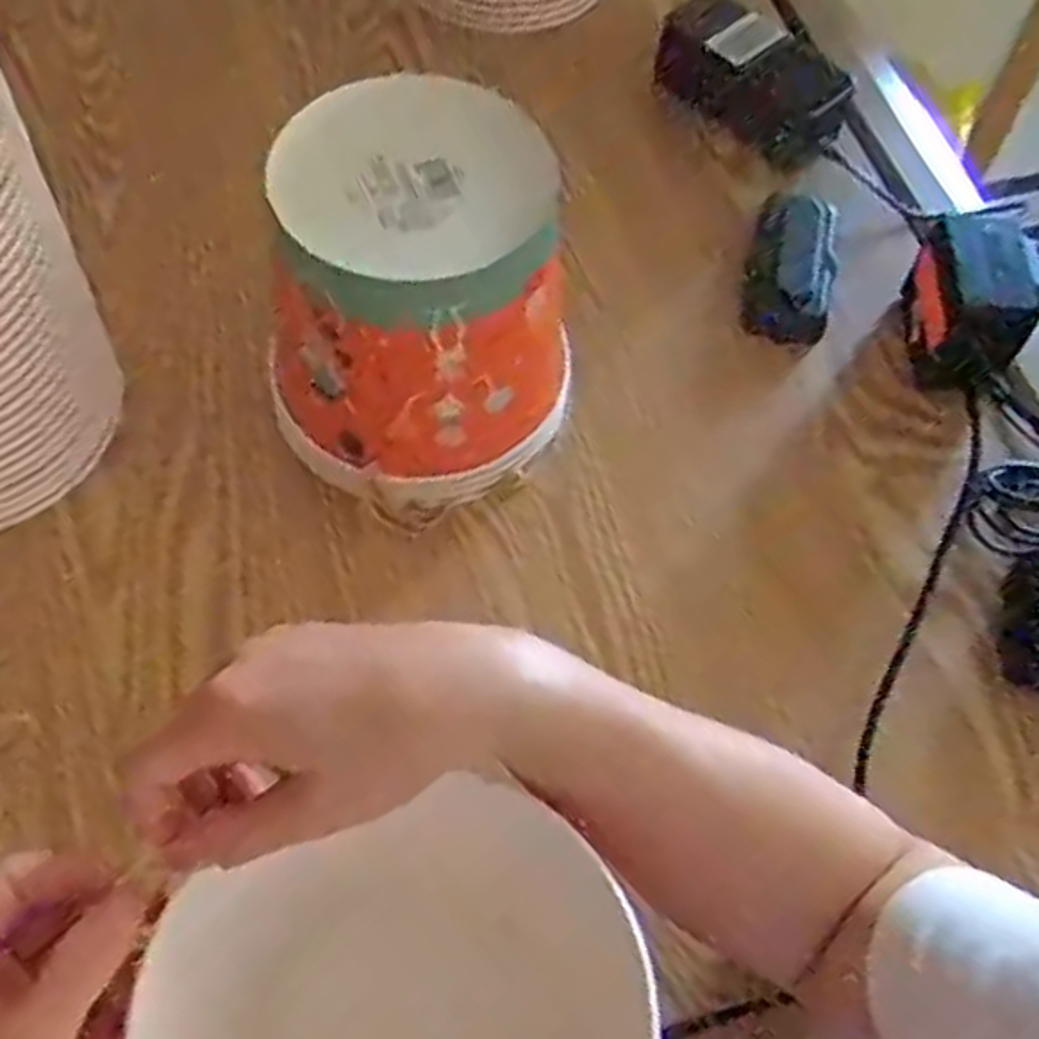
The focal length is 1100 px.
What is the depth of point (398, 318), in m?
0.48
